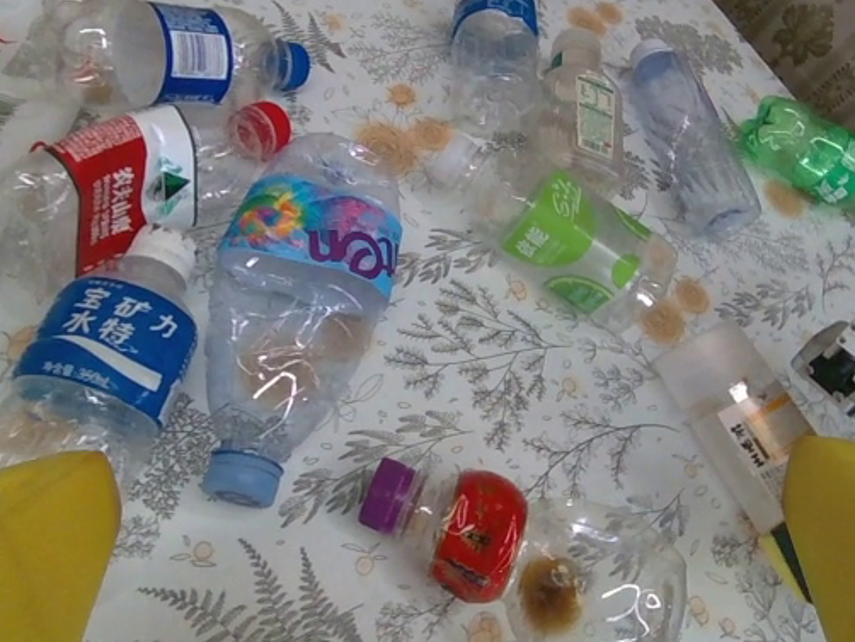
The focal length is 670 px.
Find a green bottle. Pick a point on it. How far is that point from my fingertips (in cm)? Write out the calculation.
Where the fingertips would meet: pixel (446, 477), depth ≈ 9.4 cm
Green bottle: pixel (826, 160), depth ≈ 55.4 cm
Forward = object depth - fingertip depth = 55.4 - 9.4 = 46.0 cm
Right of the fingertips ≈ 32.9 cm
Down from the fingertips ≈ -9.6 cm
Straight-line distance = √(forward² + right² + down²) = √(46.0² + 32.9² + (-9.6)²) = 57.4 cm
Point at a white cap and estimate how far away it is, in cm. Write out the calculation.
Pixel: (167, 246)
Edge pixels: (136, 235), (195, 262)
Apparent size = √((195 - 136)² + (262 - 235)²) = 65 px
Actual size ≈ 2.9 cm
Depth = focal length · actual size / apparent size = 670 · 2.9 / 65 = 29.9 cm
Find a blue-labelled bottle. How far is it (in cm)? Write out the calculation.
Pixel: (309, 249)
Edge pixels: (205, 490), (362, 146)
Apparent size = √((362 - 205)² + (490 - 146)²) = 378 px
Actual size ≈ 19.3 cm
Depth = focal length · actual size / apparent size = 670 · 19.3 / 378 = 34.2 cm
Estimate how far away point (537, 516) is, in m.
0.350
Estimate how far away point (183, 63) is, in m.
0.353
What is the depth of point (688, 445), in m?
0.409
